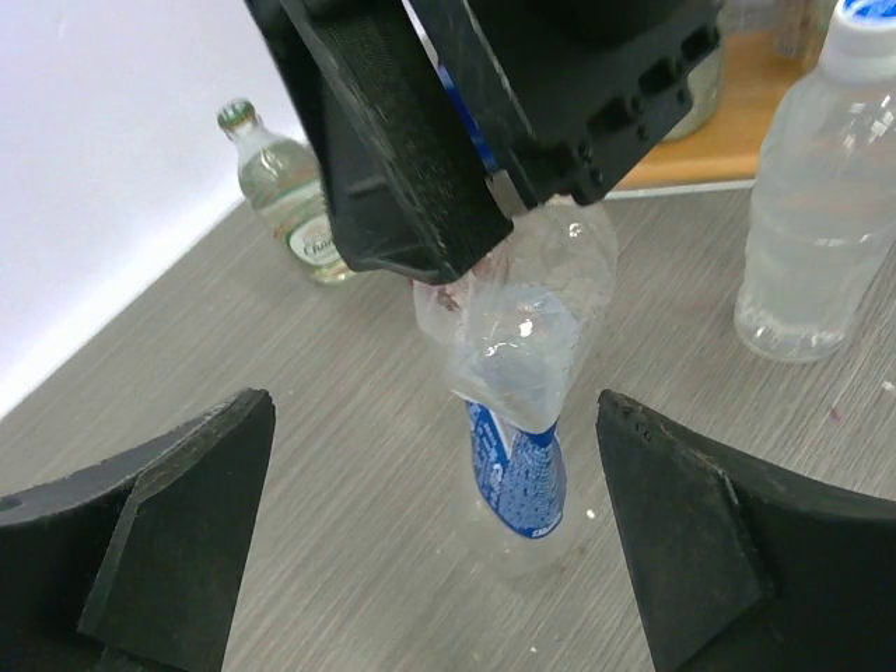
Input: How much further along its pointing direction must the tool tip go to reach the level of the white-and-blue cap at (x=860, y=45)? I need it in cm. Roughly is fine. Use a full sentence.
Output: Moving straight along its axis, the tool tip reaches the level of the white-and-blue cap at (x=860, y=45) after 12 centimetres.
